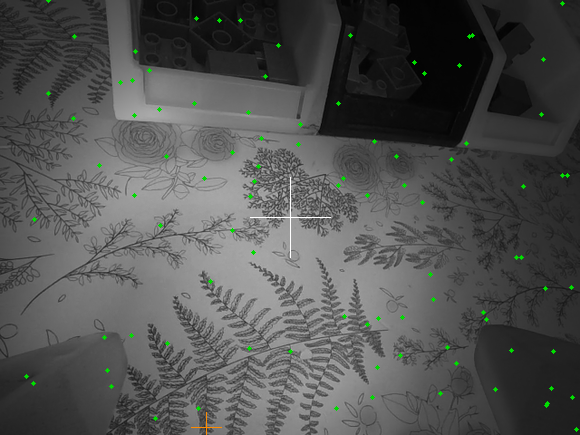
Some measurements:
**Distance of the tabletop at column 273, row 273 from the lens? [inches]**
8.3 in

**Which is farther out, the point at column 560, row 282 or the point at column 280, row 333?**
the point at column 560, row 282

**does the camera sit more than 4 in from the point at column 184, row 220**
yes

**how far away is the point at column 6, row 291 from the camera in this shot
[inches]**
6.4 in

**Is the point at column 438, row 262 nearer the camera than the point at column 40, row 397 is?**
no

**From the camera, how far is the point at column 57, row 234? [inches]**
7.1 in

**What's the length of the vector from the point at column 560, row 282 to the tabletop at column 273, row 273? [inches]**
9.9 in

